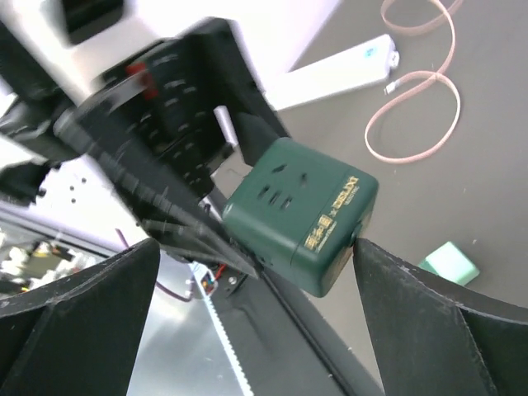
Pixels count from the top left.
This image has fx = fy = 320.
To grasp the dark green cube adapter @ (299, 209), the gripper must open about 5.9 centimetres.
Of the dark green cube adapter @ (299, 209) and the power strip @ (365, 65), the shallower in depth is the dark green cube adapter.
